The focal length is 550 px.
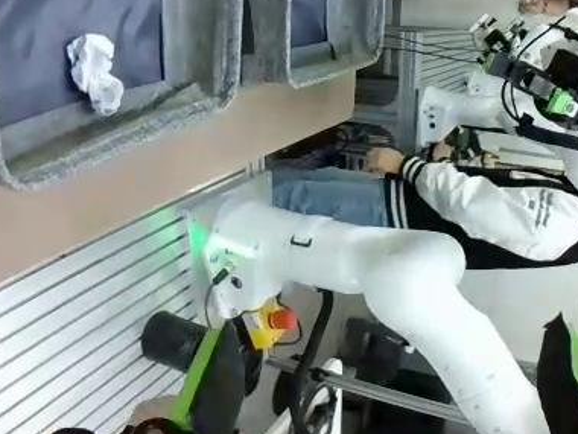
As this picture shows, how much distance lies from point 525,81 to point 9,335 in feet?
2.235

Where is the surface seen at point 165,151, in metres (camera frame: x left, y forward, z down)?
(0.133, 0.577, -0.068)

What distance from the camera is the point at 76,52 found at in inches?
16.87

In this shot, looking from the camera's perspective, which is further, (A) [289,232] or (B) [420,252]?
(A) [289,232]

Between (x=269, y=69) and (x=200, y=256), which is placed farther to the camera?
(x=200, y=256)

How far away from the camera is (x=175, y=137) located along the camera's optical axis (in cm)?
58.7

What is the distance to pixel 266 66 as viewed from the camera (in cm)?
61.4

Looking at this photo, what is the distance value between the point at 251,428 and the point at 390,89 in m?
1.277

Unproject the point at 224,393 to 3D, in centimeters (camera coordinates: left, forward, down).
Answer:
(1.6, 12.7, 4.2)

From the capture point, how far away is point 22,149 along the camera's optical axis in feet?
1.326

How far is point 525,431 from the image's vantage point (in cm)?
72.2

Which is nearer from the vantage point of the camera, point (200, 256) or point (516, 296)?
point (200, 256)

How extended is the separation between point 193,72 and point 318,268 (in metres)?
0.386

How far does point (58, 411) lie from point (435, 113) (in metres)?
1.566

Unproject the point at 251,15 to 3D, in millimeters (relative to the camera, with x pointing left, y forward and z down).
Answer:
(46, 601, -227)

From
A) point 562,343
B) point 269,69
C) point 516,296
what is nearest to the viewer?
point 562,343

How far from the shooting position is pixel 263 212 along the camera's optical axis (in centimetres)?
90.6

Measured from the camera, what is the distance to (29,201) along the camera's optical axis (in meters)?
0.435

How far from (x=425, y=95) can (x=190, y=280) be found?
1239 millimetres

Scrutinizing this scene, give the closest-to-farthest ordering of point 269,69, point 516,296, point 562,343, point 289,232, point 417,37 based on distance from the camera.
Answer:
point 562,343 → point 269,69 → point 289,232 → point 417,37 → point 516,296

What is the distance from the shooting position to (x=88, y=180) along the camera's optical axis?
0.492m

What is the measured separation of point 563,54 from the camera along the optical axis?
0.605m

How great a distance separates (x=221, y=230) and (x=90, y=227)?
39.5cm
